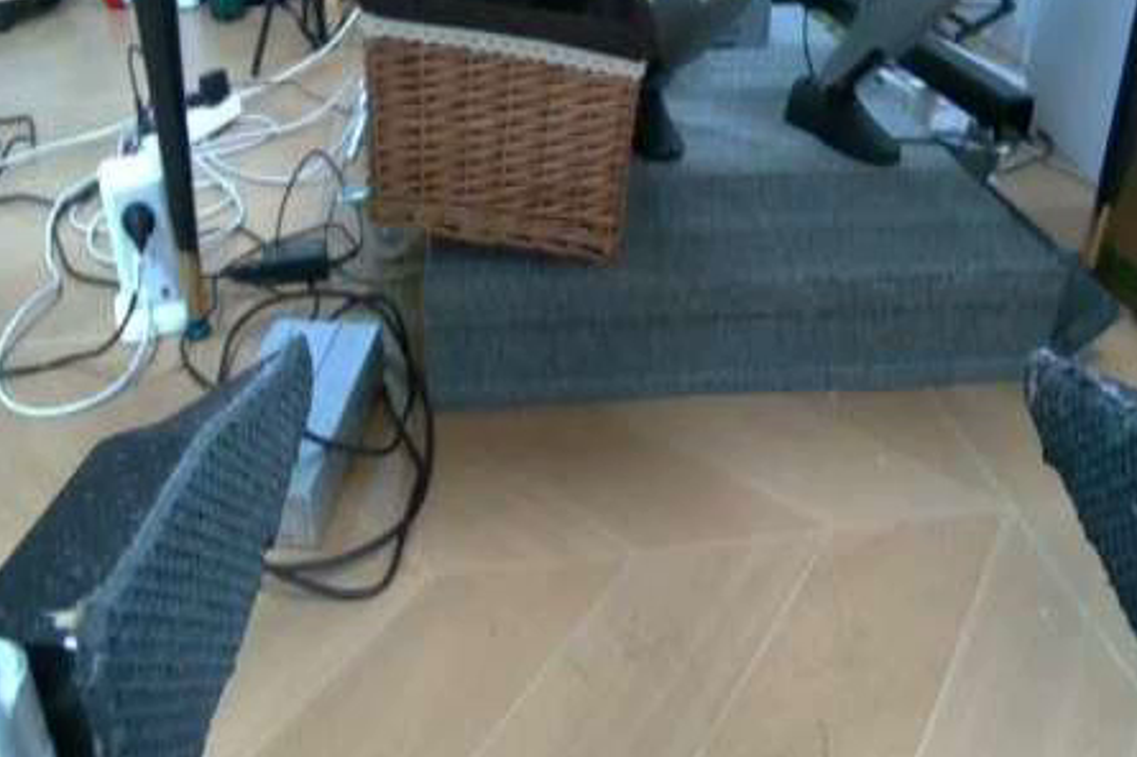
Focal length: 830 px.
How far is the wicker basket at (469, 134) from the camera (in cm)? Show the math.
Actual span ≈ 28.5 cm
Endpoints: (374, 120), (629, 160)
Span in pixels = √((629 - 374)² + (160 - 120)²) = 258 px
Distance = focal length · actual span / span in pixels = 830 · 28.5 / 258 = 91.7 cm
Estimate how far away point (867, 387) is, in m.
1.022
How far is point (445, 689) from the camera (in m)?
0.702
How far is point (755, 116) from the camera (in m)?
1.341
